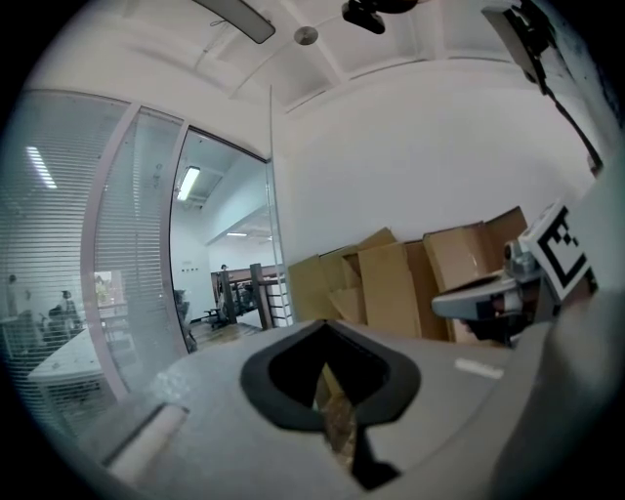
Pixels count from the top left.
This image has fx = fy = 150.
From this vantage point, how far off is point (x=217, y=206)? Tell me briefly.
The distance between the lens and point (x=217, y=206) is 2.714 m.
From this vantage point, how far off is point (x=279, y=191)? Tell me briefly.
The distance between the lens and point (x=279, y=191) is 1.386 m.
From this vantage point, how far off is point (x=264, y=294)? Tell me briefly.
The distance between the lens and point (x=264, y=294) is 2.085 m.
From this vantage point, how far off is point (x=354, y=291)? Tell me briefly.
The distance between the lens and point (x=354, y=291) is 0.862 m.
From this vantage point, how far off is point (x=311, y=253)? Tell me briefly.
The distance between the lens and point (x=311, y=253) is 1.319 m.
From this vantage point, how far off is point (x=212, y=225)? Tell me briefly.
The distance between the lens and point (x=212, y=225) is 2.829 m.
